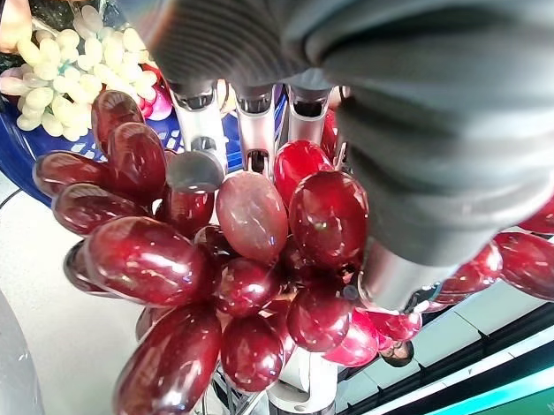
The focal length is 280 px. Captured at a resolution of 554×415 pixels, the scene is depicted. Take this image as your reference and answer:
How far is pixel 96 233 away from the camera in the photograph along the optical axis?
0.285 feet

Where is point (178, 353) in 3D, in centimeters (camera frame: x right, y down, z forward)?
(-3.0, 4.5, 8.3)

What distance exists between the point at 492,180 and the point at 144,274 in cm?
8.9

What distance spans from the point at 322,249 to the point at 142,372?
0.064m

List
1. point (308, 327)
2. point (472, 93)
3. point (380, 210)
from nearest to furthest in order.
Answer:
point (472, 93), point (380, 210), point (308, 327)

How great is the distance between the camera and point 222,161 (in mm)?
112

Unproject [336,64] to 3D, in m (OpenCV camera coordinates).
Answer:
(0.011, -0.026, 0.052)

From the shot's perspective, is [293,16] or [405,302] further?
[405,302]

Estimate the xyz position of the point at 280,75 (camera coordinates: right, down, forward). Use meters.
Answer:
(0.001, -0.033, 0.071)

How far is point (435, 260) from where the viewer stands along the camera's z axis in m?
0.062

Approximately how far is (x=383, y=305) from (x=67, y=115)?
0.466 meters

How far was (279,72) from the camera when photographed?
7.0cm

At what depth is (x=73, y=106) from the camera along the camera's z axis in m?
0.389

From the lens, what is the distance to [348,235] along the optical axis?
0.082m

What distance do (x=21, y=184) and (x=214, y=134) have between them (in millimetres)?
322

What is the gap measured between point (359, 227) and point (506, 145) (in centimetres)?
4.3

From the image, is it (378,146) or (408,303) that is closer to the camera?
(378,146)

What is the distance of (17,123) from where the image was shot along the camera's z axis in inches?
14.01

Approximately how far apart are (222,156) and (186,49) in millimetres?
55

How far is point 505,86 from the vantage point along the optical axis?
0.129 ft

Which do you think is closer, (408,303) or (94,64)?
(408,303)

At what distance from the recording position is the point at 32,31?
0.338 metres

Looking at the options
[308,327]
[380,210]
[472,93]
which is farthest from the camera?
[308,327]
